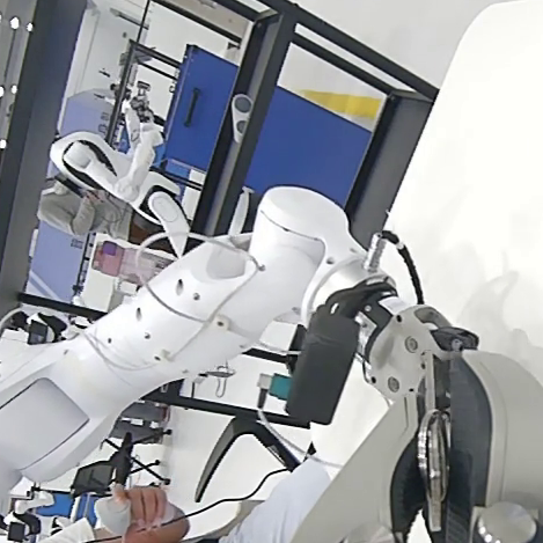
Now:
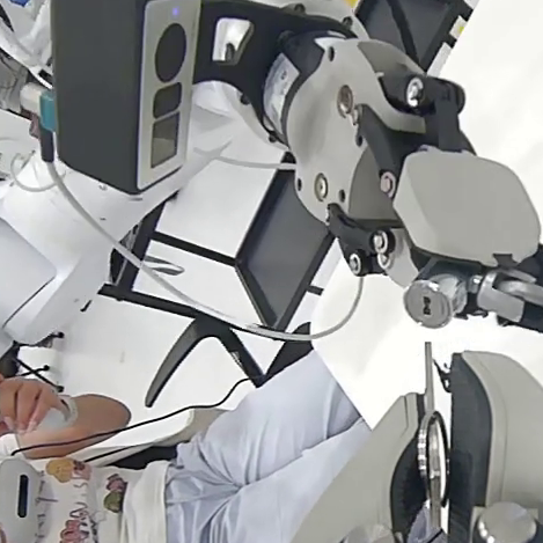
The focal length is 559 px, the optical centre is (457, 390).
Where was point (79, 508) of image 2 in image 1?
out of view
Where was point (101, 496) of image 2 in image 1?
out of view
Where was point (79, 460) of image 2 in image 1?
out of view
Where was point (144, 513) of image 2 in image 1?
out of view
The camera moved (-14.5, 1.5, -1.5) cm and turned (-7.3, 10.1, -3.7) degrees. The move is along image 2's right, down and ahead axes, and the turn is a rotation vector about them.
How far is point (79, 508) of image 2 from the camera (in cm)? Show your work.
Same point in image 1: out of view, so can't triangulate
Estimated depth ≈ 84.3 cm
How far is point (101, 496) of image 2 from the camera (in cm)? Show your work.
Same point in image 1: out of view, so can't triangulate
Estimated depth ≈ 87.9 cm
